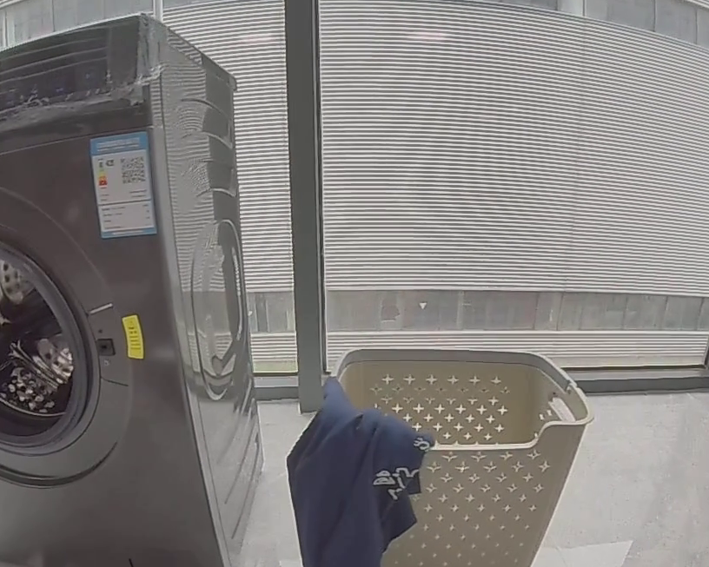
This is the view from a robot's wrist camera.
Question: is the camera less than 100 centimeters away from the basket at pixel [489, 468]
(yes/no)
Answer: yes

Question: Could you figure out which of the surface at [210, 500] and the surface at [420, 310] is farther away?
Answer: the surface at [420, 310]

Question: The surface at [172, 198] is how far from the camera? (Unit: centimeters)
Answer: about 49.4 centimeters

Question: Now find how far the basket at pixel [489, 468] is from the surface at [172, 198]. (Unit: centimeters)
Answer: about 53.1 centimeters

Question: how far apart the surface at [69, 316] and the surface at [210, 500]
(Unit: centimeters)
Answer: about 31.8 centimeters

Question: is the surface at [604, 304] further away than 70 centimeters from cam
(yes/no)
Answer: yes

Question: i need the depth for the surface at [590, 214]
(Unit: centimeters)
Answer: about 128.9 centimeters

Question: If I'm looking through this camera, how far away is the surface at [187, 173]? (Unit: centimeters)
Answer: about 53.9 centimeters

